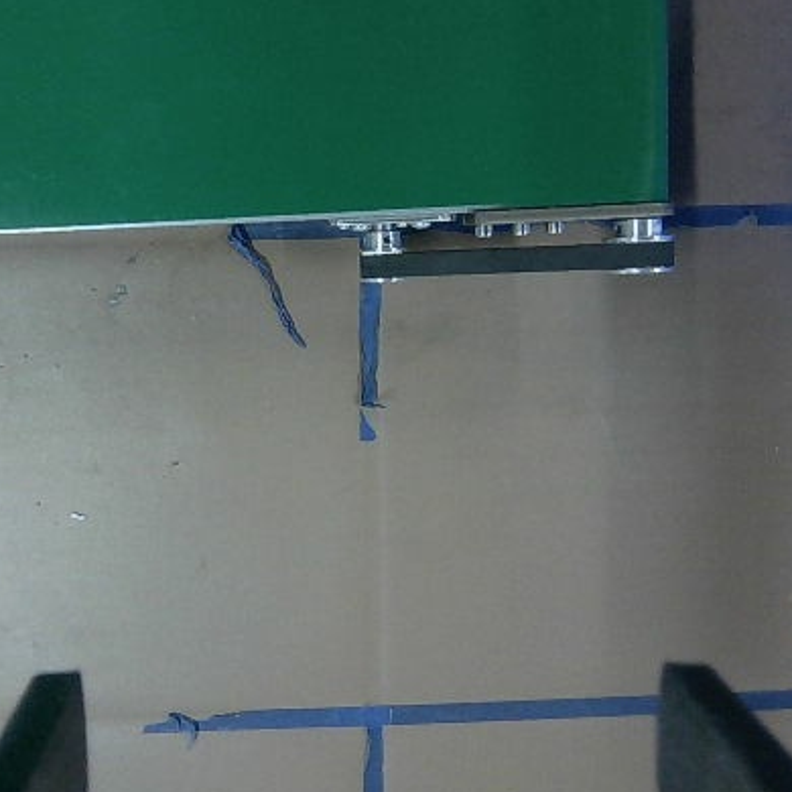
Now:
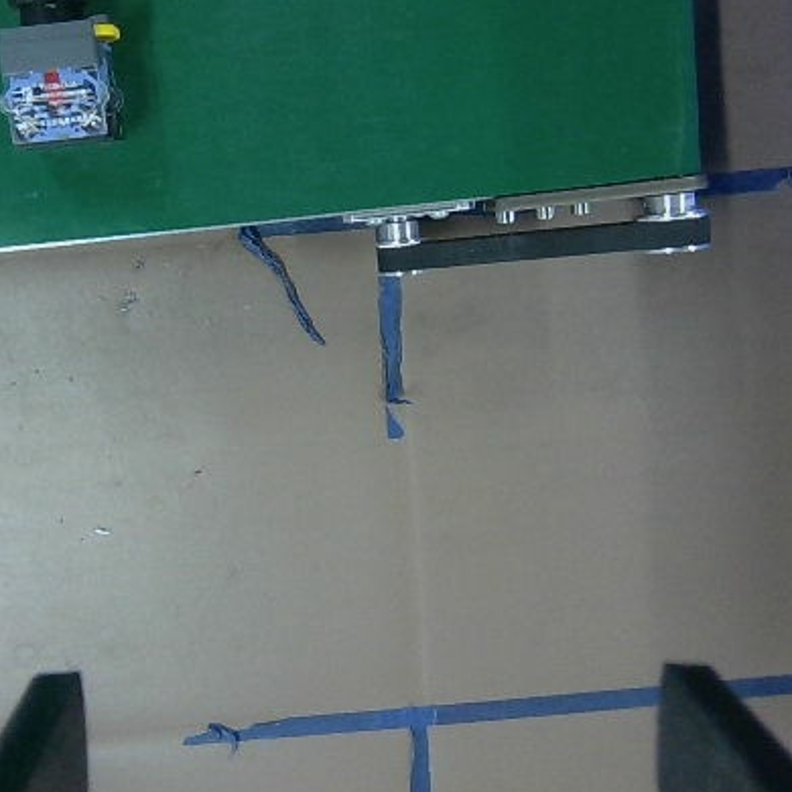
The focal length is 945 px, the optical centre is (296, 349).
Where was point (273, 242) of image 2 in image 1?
[261, 245]
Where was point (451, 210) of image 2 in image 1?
[434, 220]
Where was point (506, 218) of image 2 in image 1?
[484, 232]
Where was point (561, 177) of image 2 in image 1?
[539, 194]
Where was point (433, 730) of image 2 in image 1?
[388, 729]
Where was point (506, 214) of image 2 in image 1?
[484, 228]
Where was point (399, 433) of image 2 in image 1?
[371, 436]
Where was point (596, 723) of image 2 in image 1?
[546, 731]
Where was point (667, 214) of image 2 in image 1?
[635, 236]
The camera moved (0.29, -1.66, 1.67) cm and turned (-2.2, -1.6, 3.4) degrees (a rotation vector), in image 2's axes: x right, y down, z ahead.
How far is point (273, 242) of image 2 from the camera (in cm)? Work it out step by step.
In image 1: (261, 245)
Lens distortion: small
With the camera's turn undone = (261, 245) rotated by (2.2, 1.6, -3.4) degrees = (280, 210)
Shift in y = 210 - 242 = -32 px
Pixels from centre = 210 - 349 = -139 px
Depth = (focal length × move down - pixels from centre × move ahead) / shift = (945 × (-1.66) - (-139) × 1.67) / (-32) = (-1568.7 - (-232.13)) / (-32) = -1336.57 / (-32) = 41.8 cm
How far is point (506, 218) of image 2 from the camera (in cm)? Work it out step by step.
In image 1: (484, 232)
Lens distortion: small
With the camera's turn undone = (484, 232) rotated by (2.2, 1.6, -3.4) degrees = (504, 182)
Shift in y = 182 - 218 = -36 px
Pixels from centre = 182 - 349 = -167 px
Depth = (focal length × move down - pixels from centre × move ahead) / shift = (945 × (-1.66) - (-167) × 1.67) / (-36) = (-1568.7 - (-278.89)) / (-36) = -1289.81 / (-36) = 35.8 cm
